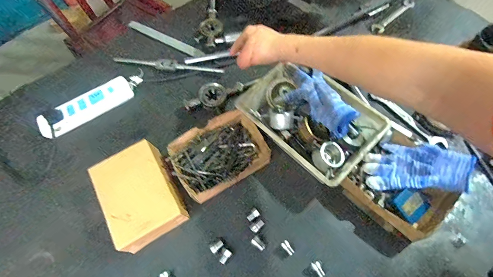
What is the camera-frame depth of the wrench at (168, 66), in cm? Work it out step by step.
Edges: (112, 59), (224, 72)
Actual span across the line of sight ≈ 27.2 cm
Apparent span = √((224 - 112)² + (72 - 59)²) = 113 px
Focal length ≈ 280 px
Distance = focal length × actual span / apparent span = 280 × 27.2 / 113 = 67.4 cm
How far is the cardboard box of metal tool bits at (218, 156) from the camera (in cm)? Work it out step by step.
Edges: (177, 177), (258, 129)
Actual span across the line of sight ≈ 18.3 cm
Apparent span = √((258 - 177)² + (177 - 129)²) = 94 px
Distance = focal length × actual span / apparent span = 280 × 18.3 / 94 = 54.5 cm
